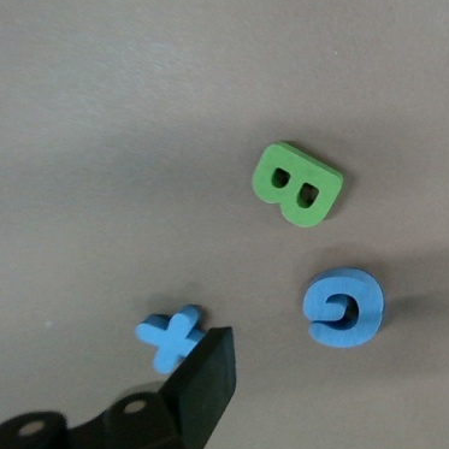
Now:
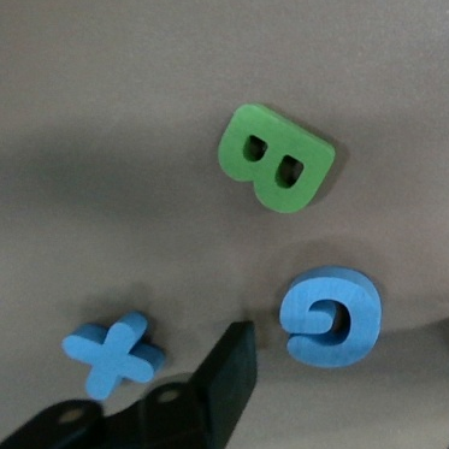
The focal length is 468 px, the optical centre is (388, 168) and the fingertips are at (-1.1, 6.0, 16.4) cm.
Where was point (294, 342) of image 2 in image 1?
[314, 327]
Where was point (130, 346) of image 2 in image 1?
[187, 331]
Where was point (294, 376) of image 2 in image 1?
[314, 354]
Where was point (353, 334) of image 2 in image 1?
[361, 320]
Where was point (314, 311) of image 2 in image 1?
[330, 303]
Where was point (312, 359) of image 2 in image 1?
[329, 340]
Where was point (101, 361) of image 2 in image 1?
[165, 344]
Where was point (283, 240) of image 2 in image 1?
[304, 247]
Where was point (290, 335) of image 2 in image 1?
[311, 322]
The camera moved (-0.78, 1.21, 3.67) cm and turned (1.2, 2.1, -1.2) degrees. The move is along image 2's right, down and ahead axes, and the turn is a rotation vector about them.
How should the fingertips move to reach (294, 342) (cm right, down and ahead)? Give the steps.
In image 1: (314, 327)
Lens distortion: small
With the camera's turn undone = (314, 327) rotated by (-1.2, -2.1, 1.2) degrees = (292, 337)
Parallax in y = 337 - 342 = -5 px, too small to triangulate
Depth ≈ 14.6 cm
Right of the camera = (x - centre x) * depth / focal length = (294 - 388) * 14.6 / 468 = -2.9 cm
Down from the camera = (y - centre y) * depth / focal length = (342 - 168) * 14.6 / 468 = 5.4 cm
Offset = (right, down, depth) - fingertips = (-2.9, 5.4, 14.6) - (-1.1, 6.0, 16.4) = (-1.8, -0.6, -1.8) cm
Would the fingertips close on that exact spot? yes
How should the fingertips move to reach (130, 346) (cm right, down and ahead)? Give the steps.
In image 1: (187, 331)
Lens distortion: small
With the camera's turn undone = (187, 331) rotated by (-1.2, -2.1, 1.2) degrees = (161, 340)
Parallax in x = 161 - 130 = 31 px
Pixels from centre = 161 - 388 = -227 px
Depth = (focal length * move right - pixels from centre * move ahead) / parallax = (468 * (-0.78) - (-227) * 3.67) / 31 = (-365.04 - (-833.09)) / 31 = 468.05 / 31 = 15.1 cm
Right of the camera = (x - centre x) * depth / focal length = (130 - 388) * 15.1 / 468 = -8.3 cm
Down from the camera = (y - centre y) * depth / focal length = (346 - 168) * 15.1 / 468 = 5.7 cm
Offset = (right, down, depth) - fingertips = (-8.3, 5.7, 15.1) - (-1.1, 6.0, 16.4) = (-7.2, -0.3, -1.3) cm
Would the fingertips close on that exact spot? no
